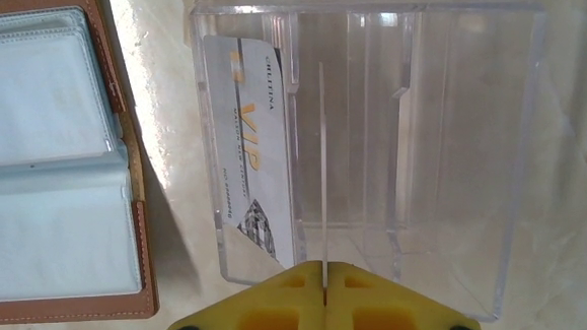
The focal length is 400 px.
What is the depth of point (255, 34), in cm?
16.9
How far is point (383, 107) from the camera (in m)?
0.176
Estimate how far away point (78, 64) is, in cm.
16.9
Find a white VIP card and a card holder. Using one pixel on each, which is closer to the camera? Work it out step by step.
White VIP card: pixel (244, 71), depth ≈ 14.2 cm
Card holder: pixel (75, 255), depth ≈ 19.3 cm
Compare the depths: 14.2 < 19.3
Closer to the camera: white VIP card
